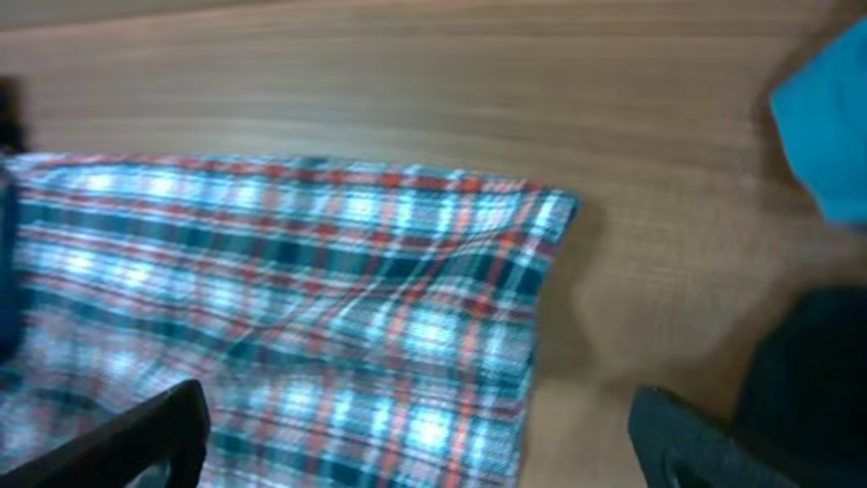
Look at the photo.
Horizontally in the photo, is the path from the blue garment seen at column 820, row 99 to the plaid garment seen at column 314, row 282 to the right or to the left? left
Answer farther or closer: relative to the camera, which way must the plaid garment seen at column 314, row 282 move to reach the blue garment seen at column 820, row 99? closer
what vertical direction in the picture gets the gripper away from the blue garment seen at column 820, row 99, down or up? down
